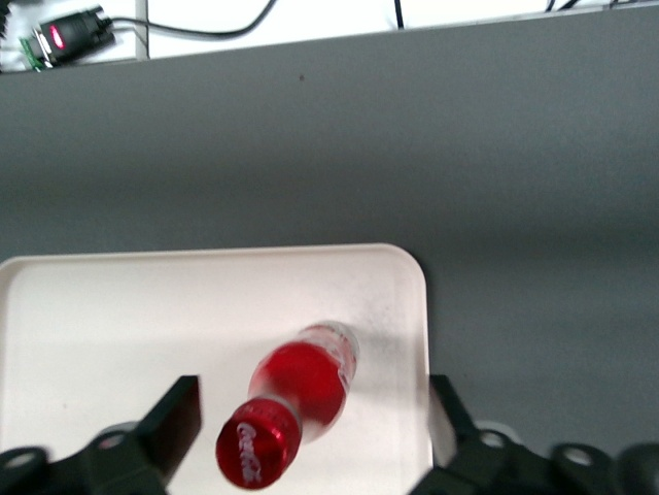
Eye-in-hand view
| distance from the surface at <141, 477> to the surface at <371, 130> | 300 millimeters. |
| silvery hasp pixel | Not in this picture. |
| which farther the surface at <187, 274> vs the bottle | The surface at <187, 274>. |
